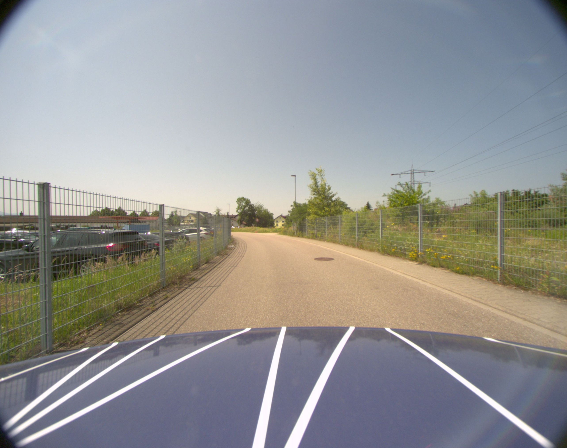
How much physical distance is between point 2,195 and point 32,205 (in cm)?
25

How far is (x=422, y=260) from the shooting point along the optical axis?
6.81 meters

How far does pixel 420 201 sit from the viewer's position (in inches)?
629

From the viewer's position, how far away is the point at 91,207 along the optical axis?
10.1ft

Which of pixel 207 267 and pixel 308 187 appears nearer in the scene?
pixel 207 267

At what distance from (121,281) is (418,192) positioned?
20230 mm

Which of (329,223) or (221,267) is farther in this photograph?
(329,223)

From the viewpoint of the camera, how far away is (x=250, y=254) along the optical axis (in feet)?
38.6

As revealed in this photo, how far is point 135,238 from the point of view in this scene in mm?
4043

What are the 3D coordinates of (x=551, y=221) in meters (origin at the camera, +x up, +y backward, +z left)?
(0.24, -20.89, -27.99)

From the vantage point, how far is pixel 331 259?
933cm

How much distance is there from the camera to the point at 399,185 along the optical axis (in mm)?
16989

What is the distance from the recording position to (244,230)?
4845cm

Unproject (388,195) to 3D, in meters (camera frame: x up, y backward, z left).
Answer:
(2.56, -17.95, -9.35)

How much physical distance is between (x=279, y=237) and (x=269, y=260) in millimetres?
15345

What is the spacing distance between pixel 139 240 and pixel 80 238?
126 centimetres

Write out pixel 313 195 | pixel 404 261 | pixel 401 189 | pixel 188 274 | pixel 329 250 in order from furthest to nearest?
pixel 313 195
pixel 401 189
pixel 329 250
pixel 404 261
pixel 188 274

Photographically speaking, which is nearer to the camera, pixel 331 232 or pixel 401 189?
pixel 331 232

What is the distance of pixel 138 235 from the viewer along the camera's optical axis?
420 centimetres

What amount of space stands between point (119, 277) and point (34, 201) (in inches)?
78.4

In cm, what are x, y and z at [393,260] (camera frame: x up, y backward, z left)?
(-151, -831, -459)

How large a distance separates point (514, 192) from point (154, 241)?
6087cm

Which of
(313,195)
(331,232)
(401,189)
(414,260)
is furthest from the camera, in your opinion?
(313,195)
